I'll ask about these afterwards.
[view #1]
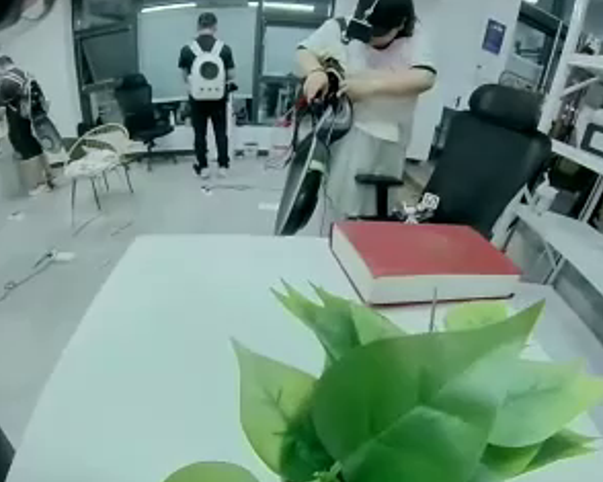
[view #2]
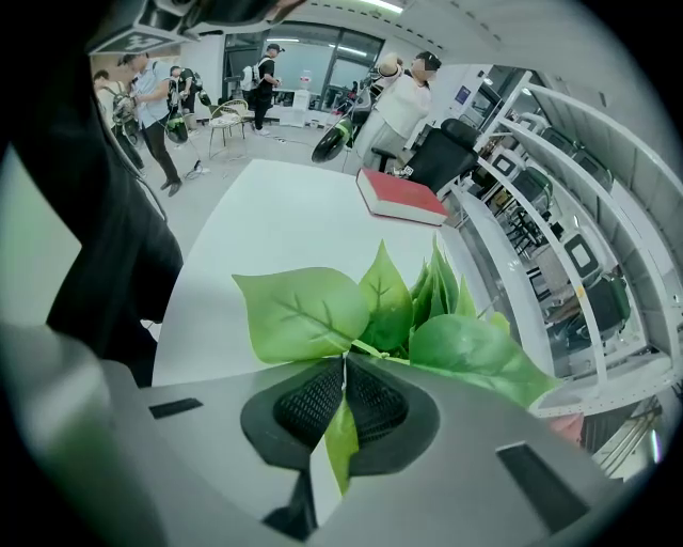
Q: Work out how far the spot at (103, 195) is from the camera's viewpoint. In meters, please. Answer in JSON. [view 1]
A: {"answer_m": 3.14}
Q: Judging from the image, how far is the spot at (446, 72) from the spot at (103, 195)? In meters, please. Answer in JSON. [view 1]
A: {"answer_m": 4.34}
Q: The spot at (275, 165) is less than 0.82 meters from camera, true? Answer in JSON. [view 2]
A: {"answer": true}
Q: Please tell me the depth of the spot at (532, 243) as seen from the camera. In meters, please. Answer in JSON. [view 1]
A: {"answer_m": 1.99}
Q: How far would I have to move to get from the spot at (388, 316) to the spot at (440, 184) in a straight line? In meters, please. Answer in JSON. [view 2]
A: {"answer_m": 1.33}
